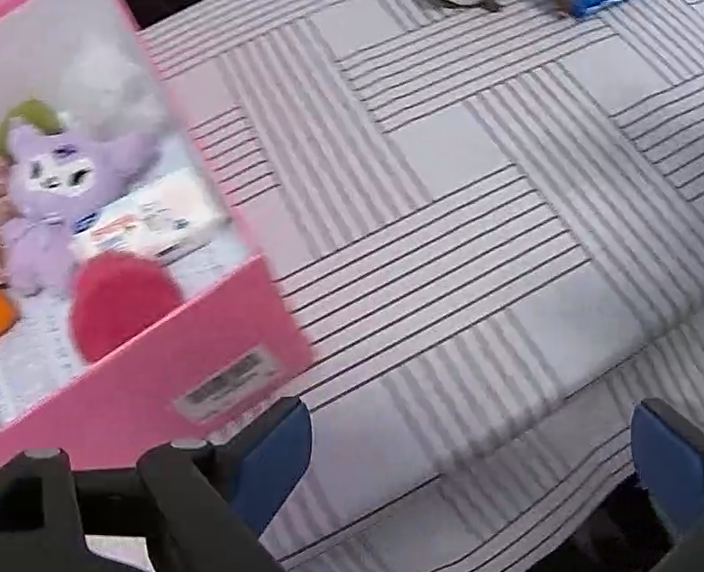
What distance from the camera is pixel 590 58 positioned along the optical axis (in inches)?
16.03

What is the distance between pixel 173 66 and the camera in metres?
0.465

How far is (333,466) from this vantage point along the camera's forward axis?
315mm

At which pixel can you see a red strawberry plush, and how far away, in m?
(123, 306), 0.330 m

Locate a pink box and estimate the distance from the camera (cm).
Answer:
(209,355), 27.2 cm

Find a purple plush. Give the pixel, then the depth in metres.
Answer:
(50, 194), 0.372 metres

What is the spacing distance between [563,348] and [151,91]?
28.6 cm

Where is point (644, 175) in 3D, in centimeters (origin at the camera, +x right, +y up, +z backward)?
(16.8, 6.4, -35.9)

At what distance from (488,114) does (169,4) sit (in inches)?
28.60

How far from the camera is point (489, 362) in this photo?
0.326m

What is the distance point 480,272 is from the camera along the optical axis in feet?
1.146

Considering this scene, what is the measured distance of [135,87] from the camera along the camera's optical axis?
1.282 ft

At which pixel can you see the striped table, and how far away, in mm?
(480, 201), 369 mm

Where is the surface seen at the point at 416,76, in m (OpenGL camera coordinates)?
(0.040, 0.136, -0.422)

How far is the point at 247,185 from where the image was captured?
15.83 inches

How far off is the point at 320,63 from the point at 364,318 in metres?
0.192

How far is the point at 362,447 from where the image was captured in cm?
31.7

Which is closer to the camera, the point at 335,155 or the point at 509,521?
the point at 509,521

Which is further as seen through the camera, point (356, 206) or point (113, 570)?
point (356, 206)

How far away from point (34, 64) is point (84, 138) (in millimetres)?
85

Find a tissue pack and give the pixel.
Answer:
(150, 230)

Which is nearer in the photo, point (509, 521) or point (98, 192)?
point (509, 521)
